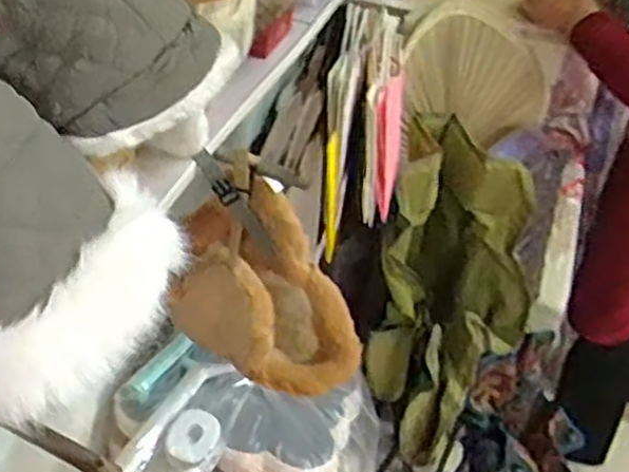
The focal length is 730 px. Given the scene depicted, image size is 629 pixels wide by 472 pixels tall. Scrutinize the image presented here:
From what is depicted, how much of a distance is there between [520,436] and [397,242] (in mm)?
481

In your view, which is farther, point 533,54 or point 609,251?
point 609,251

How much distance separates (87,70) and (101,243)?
13.7 cm

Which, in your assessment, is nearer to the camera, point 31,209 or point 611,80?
point 31,209

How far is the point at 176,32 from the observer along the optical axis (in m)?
0.552

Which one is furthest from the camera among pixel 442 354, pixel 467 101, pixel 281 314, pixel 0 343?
pixel 467 101

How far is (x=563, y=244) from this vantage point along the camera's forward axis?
2336mm

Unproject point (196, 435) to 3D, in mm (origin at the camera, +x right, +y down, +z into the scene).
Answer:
(-197, 330, 1203)

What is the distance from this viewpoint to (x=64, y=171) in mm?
466

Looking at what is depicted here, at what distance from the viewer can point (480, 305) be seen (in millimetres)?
1566

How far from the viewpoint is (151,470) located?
1169 millimetres

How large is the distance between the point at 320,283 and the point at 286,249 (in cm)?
6.6

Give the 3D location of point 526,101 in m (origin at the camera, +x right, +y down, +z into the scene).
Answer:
(0.389, -0.259, 1.527)

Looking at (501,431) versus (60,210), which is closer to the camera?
(60,210)

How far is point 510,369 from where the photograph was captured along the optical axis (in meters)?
1.461

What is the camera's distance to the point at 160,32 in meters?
0.535

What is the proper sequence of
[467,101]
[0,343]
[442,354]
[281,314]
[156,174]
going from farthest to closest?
[467,101] → [442,354] → [281,314] → [156,174] → [0,343]

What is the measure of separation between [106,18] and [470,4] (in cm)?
99.3

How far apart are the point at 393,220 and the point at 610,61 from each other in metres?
0.463

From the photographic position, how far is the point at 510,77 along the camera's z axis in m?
1.488

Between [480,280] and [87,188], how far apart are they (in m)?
1.132

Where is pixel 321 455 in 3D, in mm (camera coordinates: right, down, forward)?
(4, 363, 1255)

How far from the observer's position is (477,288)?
1.523 m
